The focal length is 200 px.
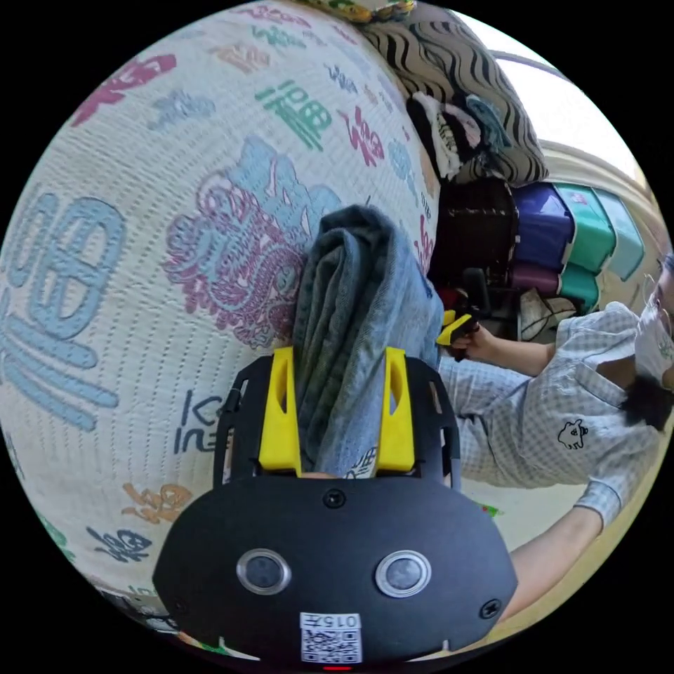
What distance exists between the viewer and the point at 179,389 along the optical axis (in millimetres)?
95

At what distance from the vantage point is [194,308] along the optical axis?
9.9 cm

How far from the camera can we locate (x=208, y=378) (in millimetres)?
110

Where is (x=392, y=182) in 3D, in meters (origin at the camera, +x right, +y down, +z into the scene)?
(0.088, -0.267, 0.256)

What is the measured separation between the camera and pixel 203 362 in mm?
107

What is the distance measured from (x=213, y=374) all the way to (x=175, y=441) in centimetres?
5.4

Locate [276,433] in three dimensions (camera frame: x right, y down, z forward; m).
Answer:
(-0.024, 0.035, 0.070)

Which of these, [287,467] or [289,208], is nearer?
[287,467]

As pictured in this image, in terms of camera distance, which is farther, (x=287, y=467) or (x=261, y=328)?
(x=261, y=328)

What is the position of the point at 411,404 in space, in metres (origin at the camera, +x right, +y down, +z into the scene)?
(0.032, 0.027, 0.081)

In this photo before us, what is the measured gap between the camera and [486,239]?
691 millimetres

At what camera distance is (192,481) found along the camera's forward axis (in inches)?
3.91

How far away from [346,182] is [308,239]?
0.326 ft

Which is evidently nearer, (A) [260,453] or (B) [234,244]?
(A) [260,453]

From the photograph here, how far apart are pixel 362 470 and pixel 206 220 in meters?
0.40

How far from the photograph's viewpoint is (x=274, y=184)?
12.0 cm

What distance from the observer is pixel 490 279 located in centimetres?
89.3

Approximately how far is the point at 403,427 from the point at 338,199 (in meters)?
0.21

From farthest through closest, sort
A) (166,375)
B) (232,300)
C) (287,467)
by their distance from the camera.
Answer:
1. (232,300)
2. (166,375)
3. (287,467)

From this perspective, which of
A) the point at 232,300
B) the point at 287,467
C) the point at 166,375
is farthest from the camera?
the point at 232,300

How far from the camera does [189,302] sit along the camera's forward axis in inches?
3.79

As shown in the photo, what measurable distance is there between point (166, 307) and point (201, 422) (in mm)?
77

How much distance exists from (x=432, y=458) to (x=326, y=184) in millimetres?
226
